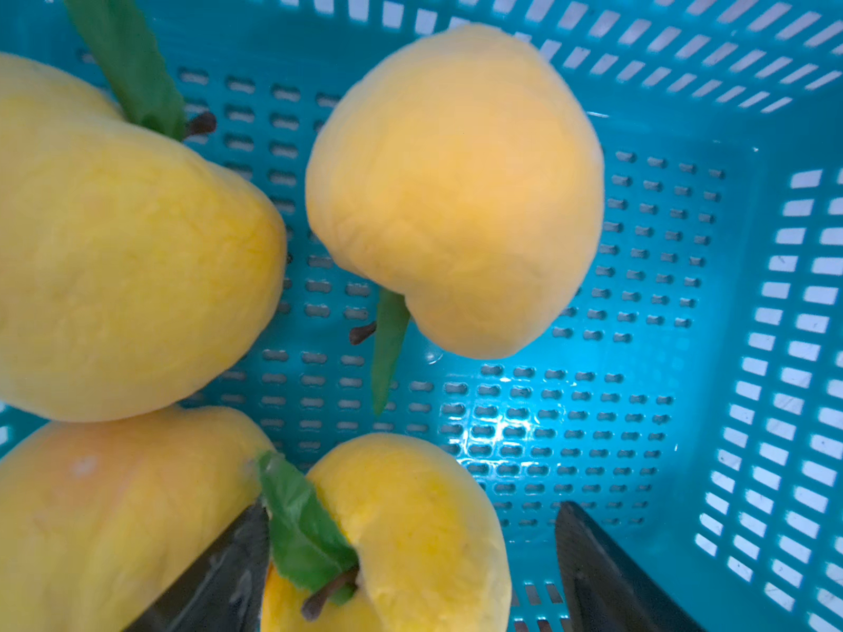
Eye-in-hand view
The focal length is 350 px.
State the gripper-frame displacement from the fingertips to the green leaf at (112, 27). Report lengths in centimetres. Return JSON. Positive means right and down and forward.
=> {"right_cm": -5.8, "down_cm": -10.4, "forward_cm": 2.5}
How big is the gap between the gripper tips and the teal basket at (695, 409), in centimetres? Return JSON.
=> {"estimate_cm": 15.4}
